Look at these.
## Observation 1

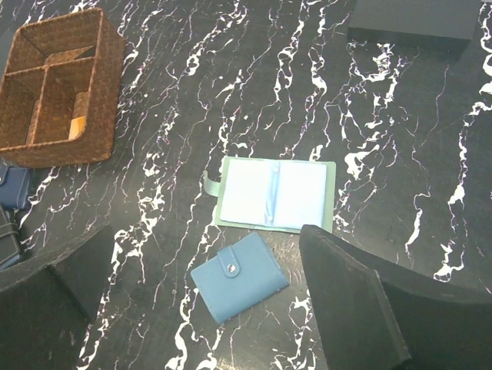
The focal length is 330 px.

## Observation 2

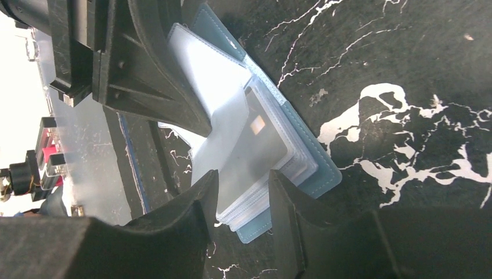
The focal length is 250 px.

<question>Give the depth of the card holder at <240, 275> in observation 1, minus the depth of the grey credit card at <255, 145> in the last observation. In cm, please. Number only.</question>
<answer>25.9</answer>
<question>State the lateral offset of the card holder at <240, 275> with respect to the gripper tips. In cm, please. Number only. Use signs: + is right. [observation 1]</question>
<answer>4.1</answer>
